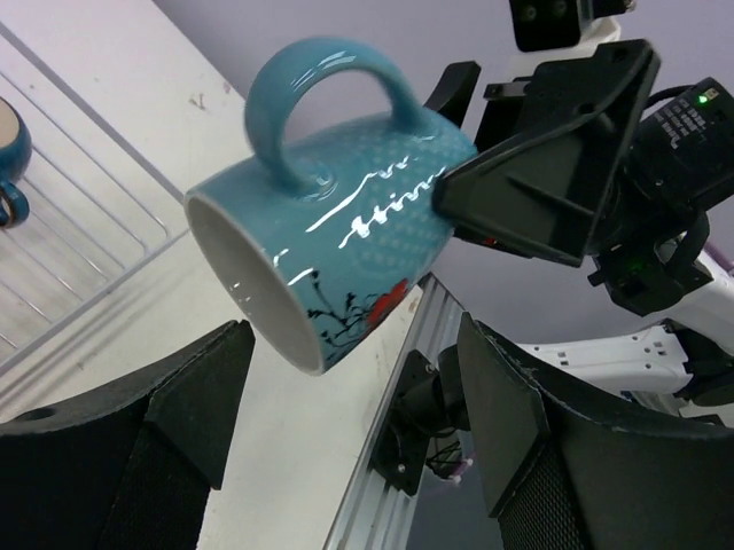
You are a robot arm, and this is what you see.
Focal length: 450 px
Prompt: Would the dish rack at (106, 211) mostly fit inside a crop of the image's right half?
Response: No

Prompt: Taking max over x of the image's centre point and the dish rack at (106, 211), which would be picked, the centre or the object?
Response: The centre

